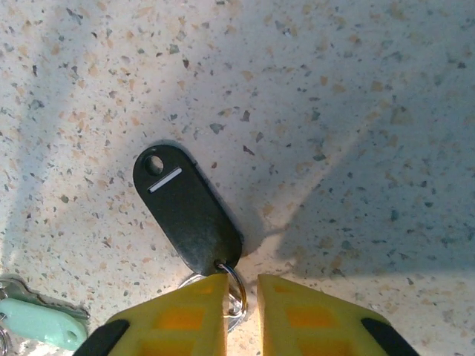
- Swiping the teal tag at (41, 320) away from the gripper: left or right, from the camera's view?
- Left.
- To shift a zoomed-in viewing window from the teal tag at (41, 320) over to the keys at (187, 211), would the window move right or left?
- Right.
